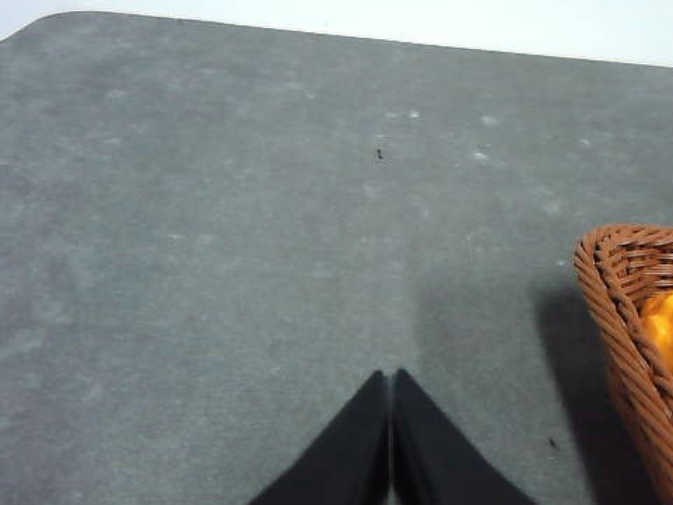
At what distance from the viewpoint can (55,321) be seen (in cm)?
31.0

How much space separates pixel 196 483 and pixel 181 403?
40mm

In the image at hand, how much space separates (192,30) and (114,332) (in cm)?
47.4

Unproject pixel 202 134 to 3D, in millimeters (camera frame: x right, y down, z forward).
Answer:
(-98, -87, 479)

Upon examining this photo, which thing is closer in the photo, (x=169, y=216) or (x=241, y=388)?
(x=241, y=388)

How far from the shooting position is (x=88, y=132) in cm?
47.1

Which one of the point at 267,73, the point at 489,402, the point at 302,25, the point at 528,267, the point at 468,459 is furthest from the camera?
the point at 302,25

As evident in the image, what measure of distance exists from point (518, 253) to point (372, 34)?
418mm

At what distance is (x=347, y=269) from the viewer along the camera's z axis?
13.96 inches

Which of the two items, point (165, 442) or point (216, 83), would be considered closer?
point (165, 442)

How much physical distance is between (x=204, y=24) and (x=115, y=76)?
0.183 meters

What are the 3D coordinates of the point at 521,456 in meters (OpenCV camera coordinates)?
(0.075, 0.083, 0.256)

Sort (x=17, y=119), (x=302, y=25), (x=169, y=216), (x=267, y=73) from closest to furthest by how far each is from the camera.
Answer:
1. (x=169, y=216)
2. (x=17, y=119)
3. (x=267, y=73)
4. (x=302, y=25)

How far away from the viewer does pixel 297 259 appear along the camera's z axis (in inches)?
14.16

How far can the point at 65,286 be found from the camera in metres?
0.330

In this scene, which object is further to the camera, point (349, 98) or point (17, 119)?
point (349, 98)

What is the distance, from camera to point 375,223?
15.56 inches

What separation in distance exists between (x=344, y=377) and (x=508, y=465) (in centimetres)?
8.0

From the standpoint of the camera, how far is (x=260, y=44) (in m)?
0.670

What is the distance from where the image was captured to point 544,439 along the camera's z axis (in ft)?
0.865

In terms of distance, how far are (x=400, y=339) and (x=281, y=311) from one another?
0.201 ft

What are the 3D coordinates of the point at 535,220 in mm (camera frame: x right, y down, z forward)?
(131, -21, 409)

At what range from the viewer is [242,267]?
35.1 cm
